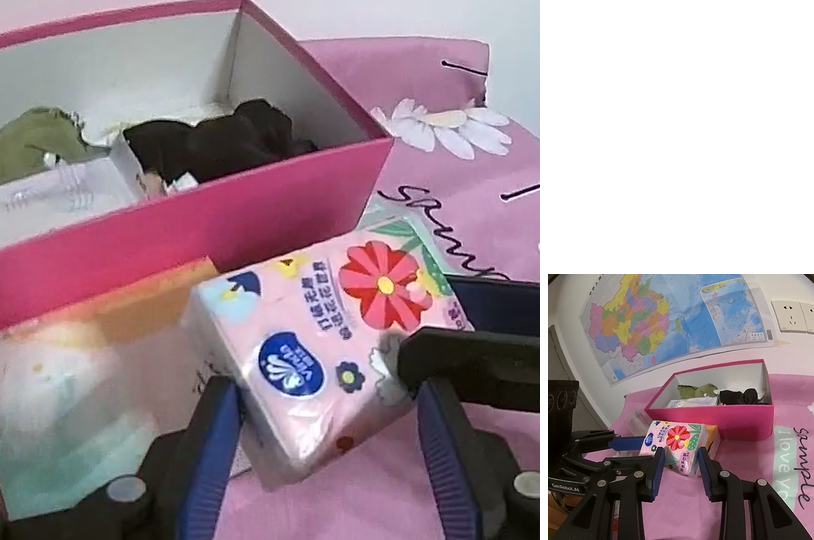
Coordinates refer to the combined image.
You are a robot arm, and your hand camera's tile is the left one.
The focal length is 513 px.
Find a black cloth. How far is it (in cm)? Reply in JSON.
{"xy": [216, 140], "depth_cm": 25.8}
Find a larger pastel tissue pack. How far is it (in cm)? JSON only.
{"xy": [50, 390], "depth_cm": 16.5}
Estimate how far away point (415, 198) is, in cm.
37.9
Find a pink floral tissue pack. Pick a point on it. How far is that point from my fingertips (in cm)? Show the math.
Where the fingertips would meet: at (327, 394), depth ~ 13.1 cm
Pink floral tissue pack: at (324, 357), depth ~ 12.2 cm
Forward = object depth - fingertip depth = 12.2 - 13.1 = -0.9 cm
Right of the fingertips ~ -0.1 cm
Down from the fingertips ~ -1.2 cm
Total distance = sqrt(forward**2 + right**2 + down**2) = sqrt((-0.9)**2 + (-0.1)**2 + (-1.2)**2) = 1.5 cm
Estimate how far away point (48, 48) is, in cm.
26.7
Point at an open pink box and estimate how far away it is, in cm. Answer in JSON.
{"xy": [116, 256], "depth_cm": 19.8}
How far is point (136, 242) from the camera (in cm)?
19.9
